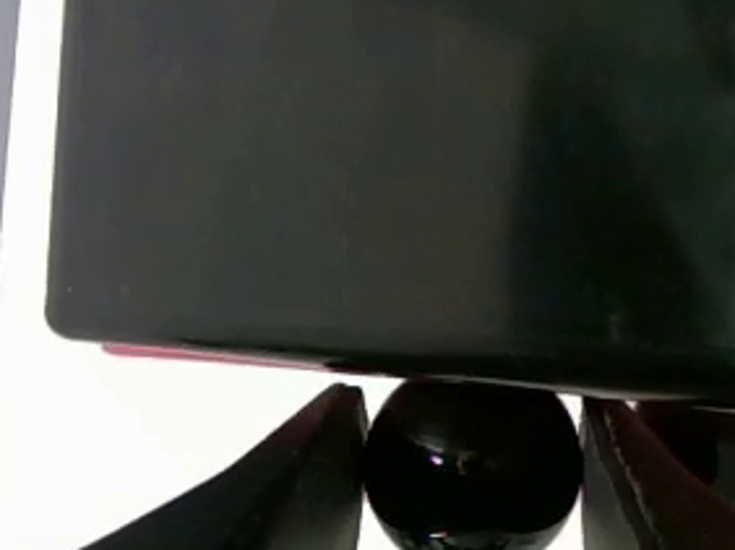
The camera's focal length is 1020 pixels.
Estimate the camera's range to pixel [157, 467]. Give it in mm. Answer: 559 millimetres
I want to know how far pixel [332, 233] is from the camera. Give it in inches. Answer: 4.6 inches
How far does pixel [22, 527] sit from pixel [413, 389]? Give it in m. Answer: 0.634 metres
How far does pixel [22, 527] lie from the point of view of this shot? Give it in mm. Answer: 710 millimetres
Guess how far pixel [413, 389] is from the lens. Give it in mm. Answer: 140 millimetres
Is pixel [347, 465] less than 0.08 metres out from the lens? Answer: no
